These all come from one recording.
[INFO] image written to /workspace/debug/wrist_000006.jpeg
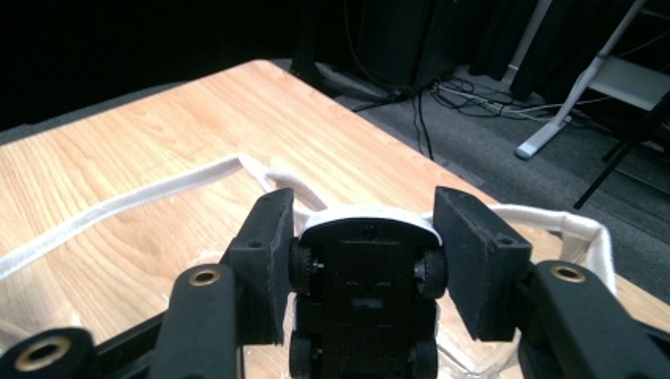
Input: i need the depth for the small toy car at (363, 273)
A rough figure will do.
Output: 9 cm
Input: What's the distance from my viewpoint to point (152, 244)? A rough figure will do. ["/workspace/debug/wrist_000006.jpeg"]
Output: 35 cm
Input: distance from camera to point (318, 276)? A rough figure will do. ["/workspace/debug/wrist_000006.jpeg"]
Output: 9 cm
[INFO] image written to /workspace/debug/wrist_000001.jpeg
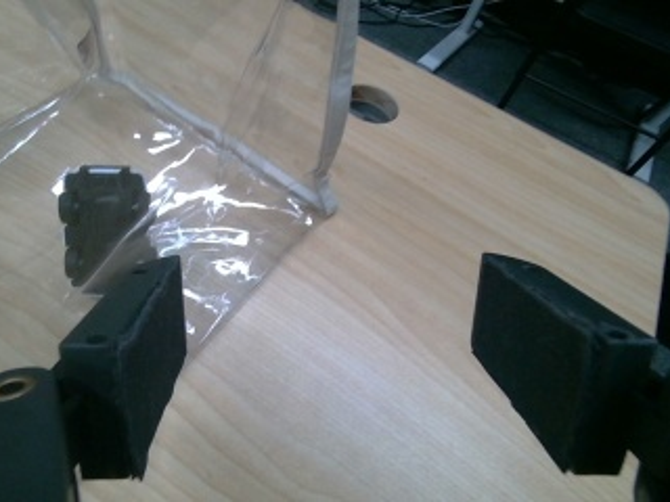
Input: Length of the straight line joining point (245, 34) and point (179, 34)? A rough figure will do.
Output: 6 cm
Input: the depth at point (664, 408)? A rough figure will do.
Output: 7 cm
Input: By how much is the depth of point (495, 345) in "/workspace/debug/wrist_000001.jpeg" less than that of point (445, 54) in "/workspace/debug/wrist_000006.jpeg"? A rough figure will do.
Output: 154 cm
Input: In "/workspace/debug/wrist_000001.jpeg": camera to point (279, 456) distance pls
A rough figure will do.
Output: 21 cm
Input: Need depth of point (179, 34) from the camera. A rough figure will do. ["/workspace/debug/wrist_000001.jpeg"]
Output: 37 cm
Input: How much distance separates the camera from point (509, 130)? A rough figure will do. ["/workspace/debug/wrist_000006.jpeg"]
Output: 161 cm
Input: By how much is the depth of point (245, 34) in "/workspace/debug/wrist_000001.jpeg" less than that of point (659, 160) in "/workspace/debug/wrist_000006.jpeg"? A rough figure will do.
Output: 118 cm
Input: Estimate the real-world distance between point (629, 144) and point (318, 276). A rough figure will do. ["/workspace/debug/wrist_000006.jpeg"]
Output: 149 cm
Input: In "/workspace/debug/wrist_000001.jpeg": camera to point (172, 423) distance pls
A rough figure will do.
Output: 21 cm
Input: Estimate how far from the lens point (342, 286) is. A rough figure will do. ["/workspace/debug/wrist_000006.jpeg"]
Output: 9 cm
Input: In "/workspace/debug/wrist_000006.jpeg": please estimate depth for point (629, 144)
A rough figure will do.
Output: 117 cm
